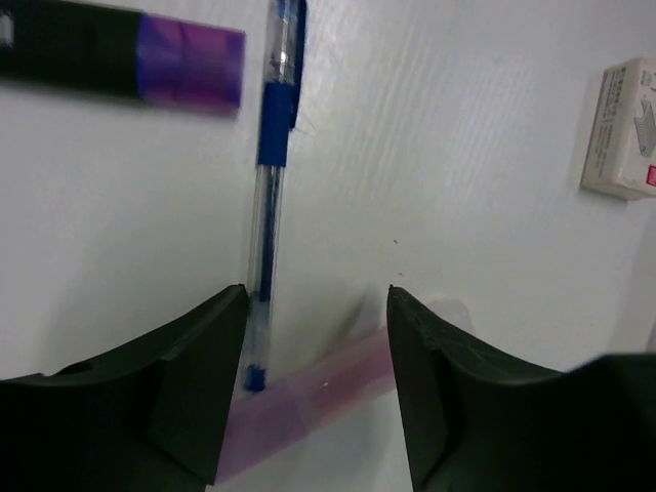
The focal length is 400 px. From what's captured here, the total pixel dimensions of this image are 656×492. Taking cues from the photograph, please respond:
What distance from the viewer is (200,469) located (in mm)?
101

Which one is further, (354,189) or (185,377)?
(354,189)

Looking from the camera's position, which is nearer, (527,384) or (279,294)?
(527,384)

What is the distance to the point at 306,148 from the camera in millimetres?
153

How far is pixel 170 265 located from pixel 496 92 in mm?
149

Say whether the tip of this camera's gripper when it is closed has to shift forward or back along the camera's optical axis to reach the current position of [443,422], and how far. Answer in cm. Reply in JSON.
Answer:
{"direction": "back", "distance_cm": 7.4}

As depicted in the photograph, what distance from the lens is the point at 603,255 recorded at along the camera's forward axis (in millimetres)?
190

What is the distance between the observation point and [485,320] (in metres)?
0.18

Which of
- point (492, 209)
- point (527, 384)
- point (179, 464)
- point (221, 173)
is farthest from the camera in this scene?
point (492, 209)

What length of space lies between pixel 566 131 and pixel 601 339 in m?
0.10

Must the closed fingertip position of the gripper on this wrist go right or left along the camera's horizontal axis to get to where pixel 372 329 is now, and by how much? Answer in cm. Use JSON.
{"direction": "right", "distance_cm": 2.4}

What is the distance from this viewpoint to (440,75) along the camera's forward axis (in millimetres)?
162

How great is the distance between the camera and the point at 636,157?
0.558 feet

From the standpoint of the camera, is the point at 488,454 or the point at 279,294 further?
the point at 279,294

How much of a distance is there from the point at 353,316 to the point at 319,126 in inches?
2.99

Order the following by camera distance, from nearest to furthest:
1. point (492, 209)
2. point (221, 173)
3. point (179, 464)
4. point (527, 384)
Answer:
point (527, 384)
point (179, 464)
point (221, 173)
point (492, 209)

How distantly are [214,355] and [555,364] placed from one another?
0.530ft

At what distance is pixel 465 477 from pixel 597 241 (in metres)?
0.16

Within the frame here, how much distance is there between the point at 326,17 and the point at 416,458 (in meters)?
0.15

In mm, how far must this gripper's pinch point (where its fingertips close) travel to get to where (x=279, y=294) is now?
15

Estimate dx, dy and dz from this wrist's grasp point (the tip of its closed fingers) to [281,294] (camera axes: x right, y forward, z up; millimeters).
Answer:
(-13, 7, 0)

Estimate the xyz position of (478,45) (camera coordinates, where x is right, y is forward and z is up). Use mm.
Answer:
(60, 165, 83)

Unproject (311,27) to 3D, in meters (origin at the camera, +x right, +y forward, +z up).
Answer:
(-0.008, 0.149, 0.082)

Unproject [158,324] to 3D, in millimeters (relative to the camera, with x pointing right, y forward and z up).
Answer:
(-64, 147, -29)

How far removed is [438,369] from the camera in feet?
0.26

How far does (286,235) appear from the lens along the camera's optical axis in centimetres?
15.4

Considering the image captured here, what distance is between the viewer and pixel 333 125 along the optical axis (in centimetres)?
15.4
